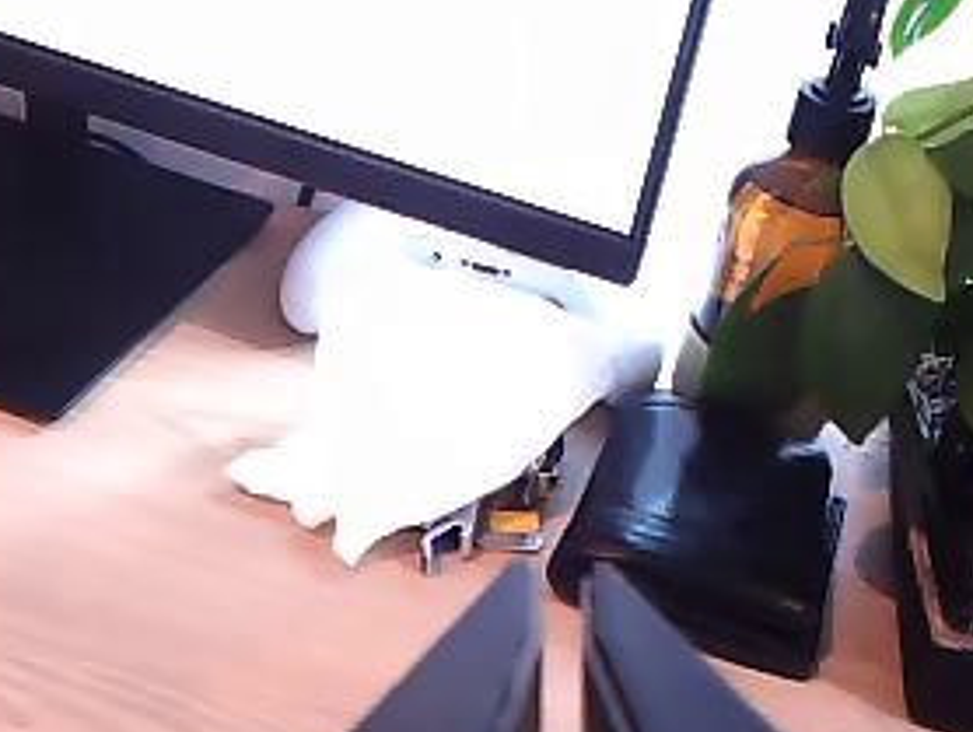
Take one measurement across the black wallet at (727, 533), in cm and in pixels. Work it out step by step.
True size ≈ 8.7 cm
Endpoints: (590, 483), (829, 571)
Size in pixels = √((829 − 590)² + (571 − 483)²) = 255 px
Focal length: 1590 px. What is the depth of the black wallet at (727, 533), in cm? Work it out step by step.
Depth = focal length × true size / size in pixels = 1590 × 8.7 / 255 = 54.2 cm
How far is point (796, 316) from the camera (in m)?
0.573
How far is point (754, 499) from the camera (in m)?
0.565
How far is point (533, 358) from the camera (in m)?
0.560
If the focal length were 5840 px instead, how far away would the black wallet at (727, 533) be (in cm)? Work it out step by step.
Depth = focal length × true size / size in pixels = 5840 × 8.7 / 255 = 199.2 cm
